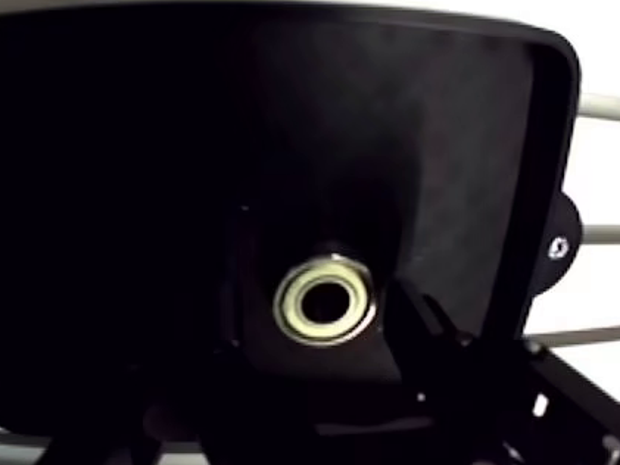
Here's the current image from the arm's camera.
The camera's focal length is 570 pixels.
Between the screw located at x=557, y=243 and the surface at x=572, y=12, how far is it, in inches?
3.2
the depth at the black tray located at x=83, y=184, in inches?
6.4
Along the viewing direction, how far away is the screw located at x=557, y=243, in inches?
7.5
Is the surface at x=541, y=308 out past 6 inches from the camera? Reply YES or NO.
YES.
Depth reading at the surface at x=283, y=296, in inches?
6.9
Estimate how far from the lens the surface at x=572, y=12 is. I need it in inches.
6.4
What distance is the surface at x=393, y=102 from the camera at, in inches?
6.5
From where the camera stands, is the surface at x=606, y=66 or the surface at x=6, y=11 closer?
surface at x=6, y=11
